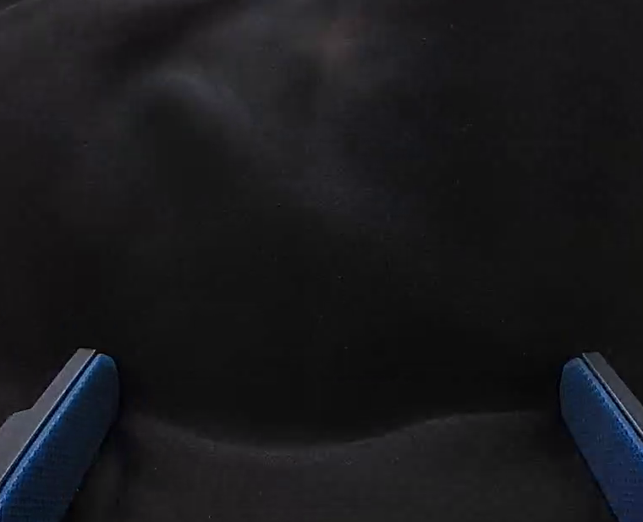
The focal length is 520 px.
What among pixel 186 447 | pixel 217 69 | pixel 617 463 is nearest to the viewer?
pixel 617 463

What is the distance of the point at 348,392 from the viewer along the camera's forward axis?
0.111 metres

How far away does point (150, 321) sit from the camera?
11.8cm

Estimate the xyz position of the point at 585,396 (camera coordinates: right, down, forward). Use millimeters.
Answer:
(54, 29, 96)

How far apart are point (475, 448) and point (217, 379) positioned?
5.8 cm

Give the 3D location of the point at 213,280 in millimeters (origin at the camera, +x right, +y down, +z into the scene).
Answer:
(-25, 5, 119)

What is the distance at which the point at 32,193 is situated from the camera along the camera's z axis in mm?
126

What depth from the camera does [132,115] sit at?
0.131m

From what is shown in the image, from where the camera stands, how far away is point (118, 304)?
11.9 centimetres

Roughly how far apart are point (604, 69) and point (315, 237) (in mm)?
99

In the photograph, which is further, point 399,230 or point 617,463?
point 399,230

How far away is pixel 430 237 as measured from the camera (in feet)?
0.390

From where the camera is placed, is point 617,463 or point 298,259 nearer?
point 617,463

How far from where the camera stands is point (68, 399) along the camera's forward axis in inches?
3.65

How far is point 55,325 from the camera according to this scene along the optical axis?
0.119 metres

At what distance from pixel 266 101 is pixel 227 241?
0.039 metres

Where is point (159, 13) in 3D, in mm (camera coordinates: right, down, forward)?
(-50, -74, 142)

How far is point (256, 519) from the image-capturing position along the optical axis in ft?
0.324

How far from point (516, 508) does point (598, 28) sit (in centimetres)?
13.7

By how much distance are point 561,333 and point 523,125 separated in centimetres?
5.4

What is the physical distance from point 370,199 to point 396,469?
0.061m

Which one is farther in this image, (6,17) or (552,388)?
(6,17)

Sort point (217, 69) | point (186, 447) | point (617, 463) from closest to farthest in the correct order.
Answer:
point (617, 463) → point (186, 447) → point (217, 69)
